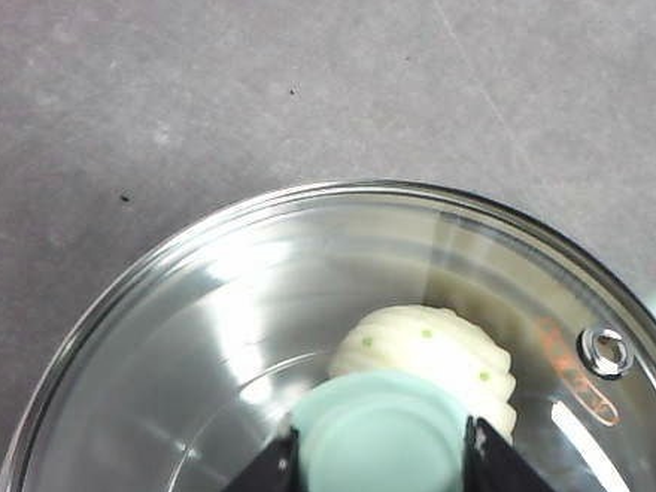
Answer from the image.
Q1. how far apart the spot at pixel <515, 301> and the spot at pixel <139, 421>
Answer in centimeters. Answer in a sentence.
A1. I'd say 10.1 centimetres.

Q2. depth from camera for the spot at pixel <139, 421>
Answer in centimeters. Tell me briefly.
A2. 16.7 centimetres from the camera.

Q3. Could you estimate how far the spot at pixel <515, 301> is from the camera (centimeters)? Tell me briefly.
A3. About 17.9 centimetres.

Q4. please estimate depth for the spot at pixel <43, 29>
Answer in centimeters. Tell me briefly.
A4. Roughly 38.4 centimetres from the viewpoint.

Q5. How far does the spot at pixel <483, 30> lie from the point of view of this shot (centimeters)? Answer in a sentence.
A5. The depth is 39.4 centimetres.

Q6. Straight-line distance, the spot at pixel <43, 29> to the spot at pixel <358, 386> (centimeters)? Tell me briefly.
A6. 34.2 centimetres or so.

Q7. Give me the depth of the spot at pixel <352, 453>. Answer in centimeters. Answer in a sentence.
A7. Its depth is about 10.5 centimetres.

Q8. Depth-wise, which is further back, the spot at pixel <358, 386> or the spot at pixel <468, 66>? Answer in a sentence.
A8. My answer is the spot at pixel <468, 66>.

